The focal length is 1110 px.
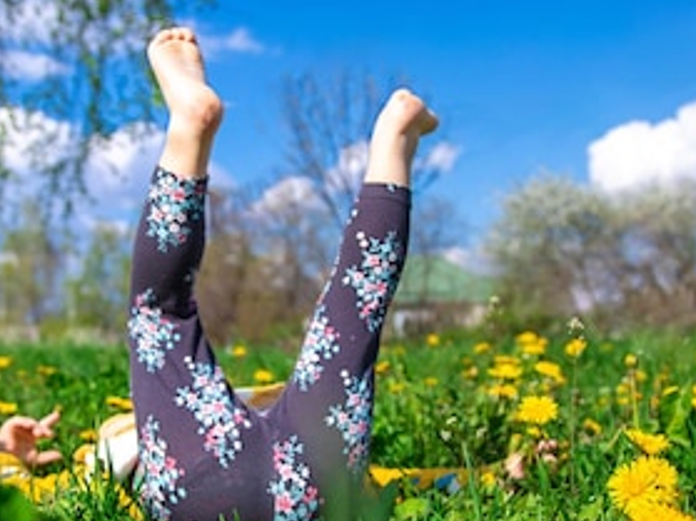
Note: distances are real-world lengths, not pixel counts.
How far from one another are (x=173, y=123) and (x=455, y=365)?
275cm

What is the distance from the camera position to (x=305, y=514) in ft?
6.09

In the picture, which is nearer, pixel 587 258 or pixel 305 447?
pixel 305 447

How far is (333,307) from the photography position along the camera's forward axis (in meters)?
2.04

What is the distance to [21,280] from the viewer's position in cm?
4043

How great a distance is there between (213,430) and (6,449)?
2.60 feet

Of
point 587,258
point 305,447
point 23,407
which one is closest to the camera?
point 305,447

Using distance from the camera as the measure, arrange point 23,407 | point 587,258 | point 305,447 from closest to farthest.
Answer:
point 305,447, point 23,407, point 587,258

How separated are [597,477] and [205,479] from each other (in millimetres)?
691

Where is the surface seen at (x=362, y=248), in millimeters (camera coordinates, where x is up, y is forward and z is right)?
(21, 2054, 25)

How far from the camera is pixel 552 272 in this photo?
34.7 metres

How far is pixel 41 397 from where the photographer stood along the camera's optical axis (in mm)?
3834

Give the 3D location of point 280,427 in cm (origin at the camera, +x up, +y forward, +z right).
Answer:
(-30, 196, -12)

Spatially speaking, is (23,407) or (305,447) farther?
(23,407)

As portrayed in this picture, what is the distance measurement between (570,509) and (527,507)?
8 cm

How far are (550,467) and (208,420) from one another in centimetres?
67

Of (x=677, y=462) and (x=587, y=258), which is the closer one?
(x=677, y=462)

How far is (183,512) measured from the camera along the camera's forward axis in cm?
183

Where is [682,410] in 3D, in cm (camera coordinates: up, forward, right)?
(-30, 229, 67)

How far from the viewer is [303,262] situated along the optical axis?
27.4m

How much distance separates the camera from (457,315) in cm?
1658

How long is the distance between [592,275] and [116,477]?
34.1 m

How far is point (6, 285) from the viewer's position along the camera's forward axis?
4036 cm
